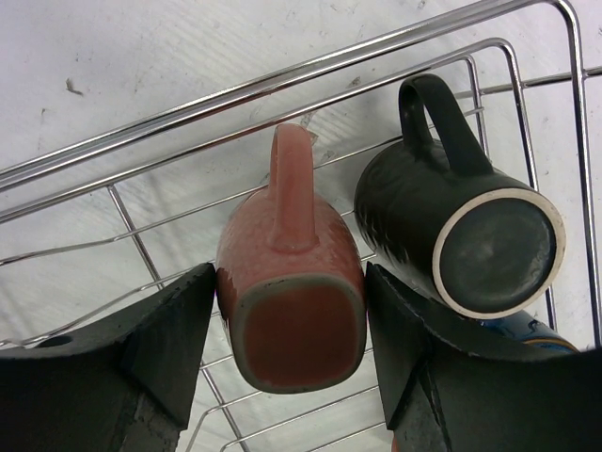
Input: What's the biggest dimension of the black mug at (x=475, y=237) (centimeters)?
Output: 9.4 centimeters
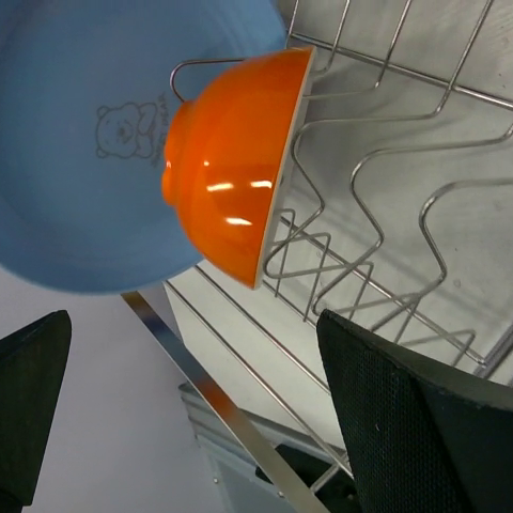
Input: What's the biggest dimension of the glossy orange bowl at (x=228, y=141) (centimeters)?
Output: 9.0 centimeters
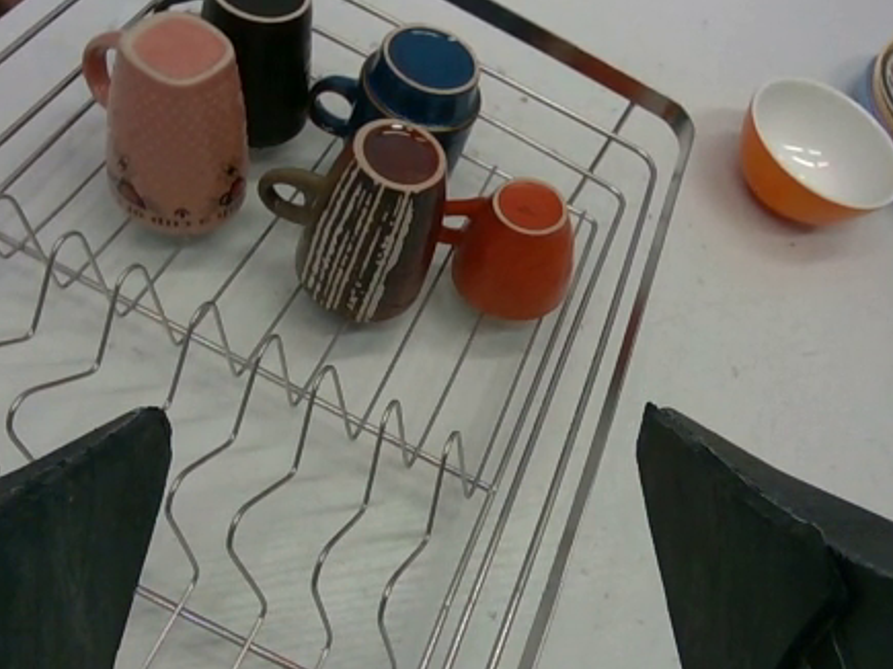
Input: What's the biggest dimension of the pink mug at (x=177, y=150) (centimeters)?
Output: 9.9 centimeters
